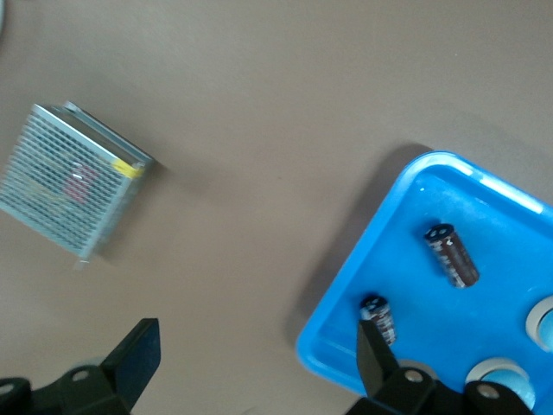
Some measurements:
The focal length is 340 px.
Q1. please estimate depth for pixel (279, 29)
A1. 29.9 cm.

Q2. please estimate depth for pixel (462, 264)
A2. 32.0 cm.

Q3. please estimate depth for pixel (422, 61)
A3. 30.2 cm.

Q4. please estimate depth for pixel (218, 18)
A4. 29.9 cm.

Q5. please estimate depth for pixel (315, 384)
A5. 40.1 cm.

